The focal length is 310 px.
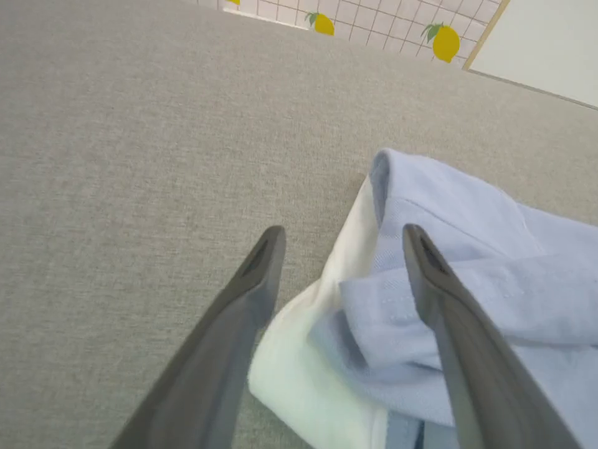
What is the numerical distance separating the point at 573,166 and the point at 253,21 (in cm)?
36.4

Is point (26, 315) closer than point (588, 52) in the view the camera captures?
Yes

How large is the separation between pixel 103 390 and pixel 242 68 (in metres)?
0.242

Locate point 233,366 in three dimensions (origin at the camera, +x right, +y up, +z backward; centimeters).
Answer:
(-1.4, -3.0, -6.7)

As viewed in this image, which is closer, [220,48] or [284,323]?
[284,323]

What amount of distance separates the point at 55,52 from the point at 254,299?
284 millimetres

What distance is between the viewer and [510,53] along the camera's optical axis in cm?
91.4

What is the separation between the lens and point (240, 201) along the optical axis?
0.190 metres

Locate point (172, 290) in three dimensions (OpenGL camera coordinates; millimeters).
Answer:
(-63, -33, -161)

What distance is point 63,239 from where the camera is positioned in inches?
6.56

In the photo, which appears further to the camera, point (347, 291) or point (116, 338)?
point (116, 338)

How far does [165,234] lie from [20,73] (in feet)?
0.582

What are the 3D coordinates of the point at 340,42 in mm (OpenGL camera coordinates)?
(46, 205, -329)

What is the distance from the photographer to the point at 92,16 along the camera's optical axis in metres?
0.278

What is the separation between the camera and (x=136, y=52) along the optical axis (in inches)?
9.96

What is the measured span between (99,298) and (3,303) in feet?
0.134

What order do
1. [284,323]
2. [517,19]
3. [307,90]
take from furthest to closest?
[517,19]
[307,90]
[284,323]

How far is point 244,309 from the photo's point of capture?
0.250 feet

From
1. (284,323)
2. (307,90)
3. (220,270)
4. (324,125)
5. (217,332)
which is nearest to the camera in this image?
(217,332)

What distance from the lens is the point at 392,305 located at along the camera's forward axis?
125mm

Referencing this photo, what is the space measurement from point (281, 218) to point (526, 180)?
0.221m

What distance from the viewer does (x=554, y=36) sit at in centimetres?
85.0

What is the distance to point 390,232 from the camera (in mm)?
152
